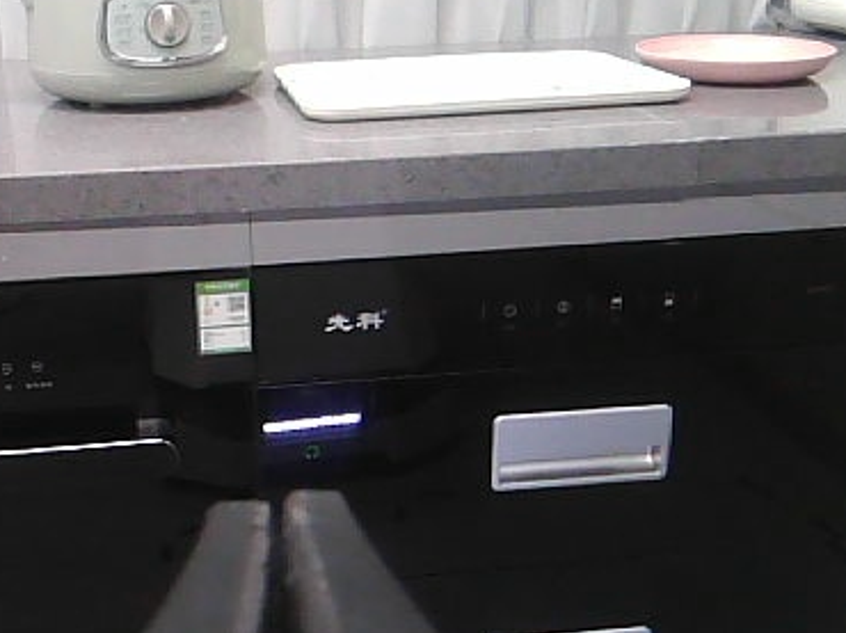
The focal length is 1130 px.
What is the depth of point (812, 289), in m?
1.002
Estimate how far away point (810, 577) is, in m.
1.107
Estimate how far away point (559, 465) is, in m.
1.033
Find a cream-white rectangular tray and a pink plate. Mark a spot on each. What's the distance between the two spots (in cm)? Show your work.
Cream-white rectangular tray: at (511, 78), depth: about 120.1 cm
Pink plate: at (730, 55), depth: about 123.8 cm
Gap in the image plane: about 24.7 cm
Depth gap = 123.8 - 120.1 = 3.7 cm
Distance = sqrt(gap in the image plane^2 + depth gap^2) = sqrt(24.7^2 + 3.7^2) = 25.0 cm
